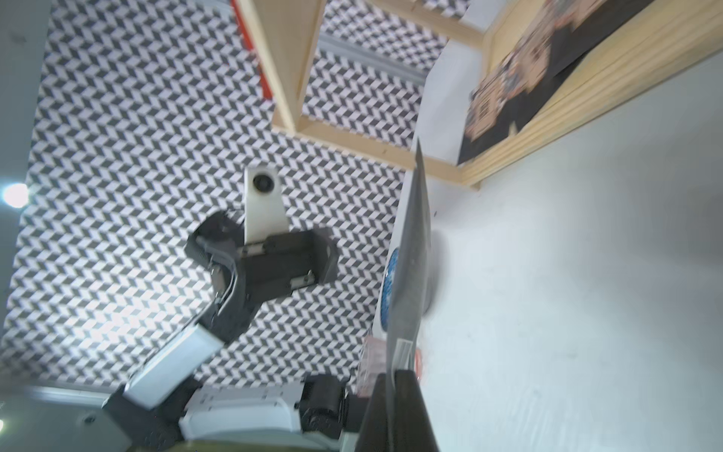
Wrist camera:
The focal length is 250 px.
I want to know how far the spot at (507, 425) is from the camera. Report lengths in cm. It's about 17.1 cm away.
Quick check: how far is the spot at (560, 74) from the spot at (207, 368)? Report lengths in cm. Looks like 94.6 cm.
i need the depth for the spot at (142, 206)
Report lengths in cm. 67.5 cm, roughly.
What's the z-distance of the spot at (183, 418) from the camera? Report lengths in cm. Maybe 38.1 cm.
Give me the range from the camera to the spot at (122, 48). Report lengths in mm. 643 mm from the camera.
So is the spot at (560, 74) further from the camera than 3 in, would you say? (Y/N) Y
